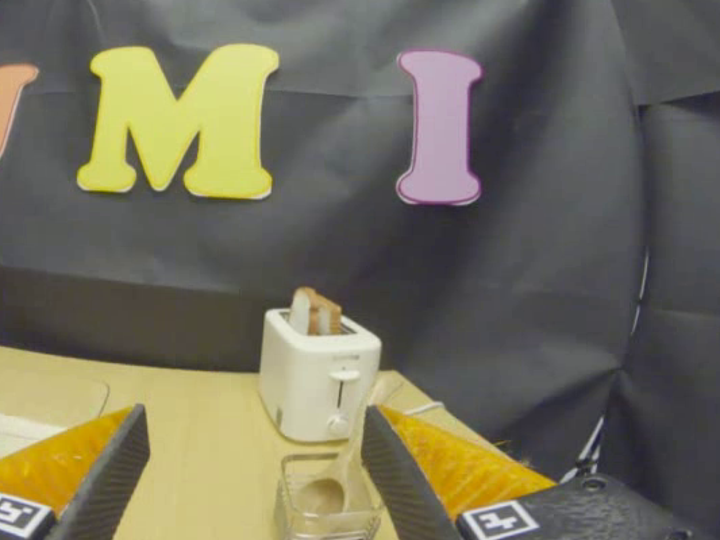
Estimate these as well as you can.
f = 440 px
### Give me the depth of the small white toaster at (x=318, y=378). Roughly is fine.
About 52 centimetres.

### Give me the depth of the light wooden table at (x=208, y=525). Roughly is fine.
About 33 centimetres.

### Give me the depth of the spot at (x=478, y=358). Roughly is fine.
About 80 centimetres.

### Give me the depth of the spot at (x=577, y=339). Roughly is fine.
About 76 centimetres.

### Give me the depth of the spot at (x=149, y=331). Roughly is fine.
About 72 centimetres.

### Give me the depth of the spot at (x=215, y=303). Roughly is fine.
About 72 centimetres.

